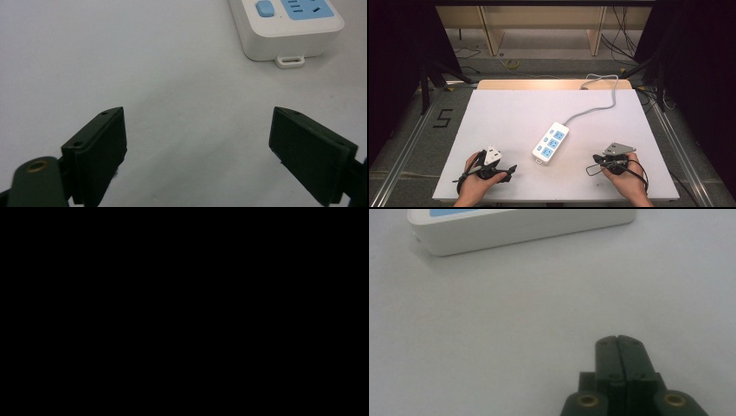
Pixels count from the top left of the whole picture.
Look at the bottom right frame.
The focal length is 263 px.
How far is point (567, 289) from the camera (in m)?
0.181
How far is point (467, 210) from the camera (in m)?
0.176
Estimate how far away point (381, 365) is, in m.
0.151
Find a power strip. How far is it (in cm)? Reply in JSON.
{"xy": [519, 218], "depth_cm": 18.5}
